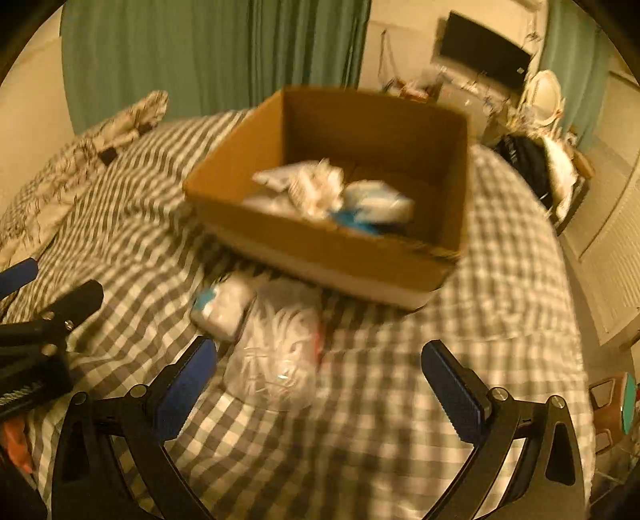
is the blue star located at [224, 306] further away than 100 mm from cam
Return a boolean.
true

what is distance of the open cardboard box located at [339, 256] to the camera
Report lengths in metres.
0.16 m

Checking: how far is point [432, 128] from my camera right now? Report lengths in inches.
8 in

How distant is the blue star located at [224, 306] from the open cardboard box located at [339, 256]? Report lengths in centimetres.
10 cm

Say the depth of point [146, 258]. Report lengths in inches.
8 in

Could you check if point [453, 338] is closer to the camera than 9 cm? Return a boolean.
false

